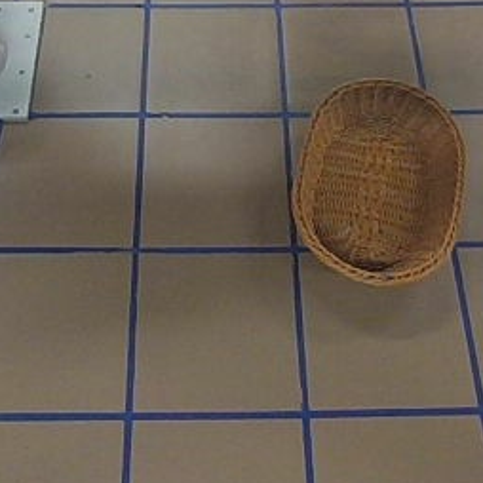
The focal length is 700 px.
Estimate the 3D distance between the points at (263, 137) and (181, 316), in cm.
32.5
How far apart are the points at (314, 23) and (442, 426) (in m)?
0.698
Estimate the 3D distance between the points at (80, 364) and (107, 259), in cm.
15.6
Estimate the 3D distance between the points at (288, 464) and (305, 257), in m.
0.287
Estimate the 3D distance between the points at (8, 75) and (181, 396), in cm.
61.1
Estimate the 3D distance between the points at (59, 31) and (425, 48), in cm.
65.5
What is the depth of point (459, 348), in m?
0.985
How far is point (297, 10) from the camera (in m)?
1.295
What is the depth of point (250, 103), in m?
1.190
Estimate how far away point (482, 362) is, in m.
0.976
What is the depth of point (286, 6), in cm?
129.9
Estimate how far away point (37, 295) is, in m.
1.032
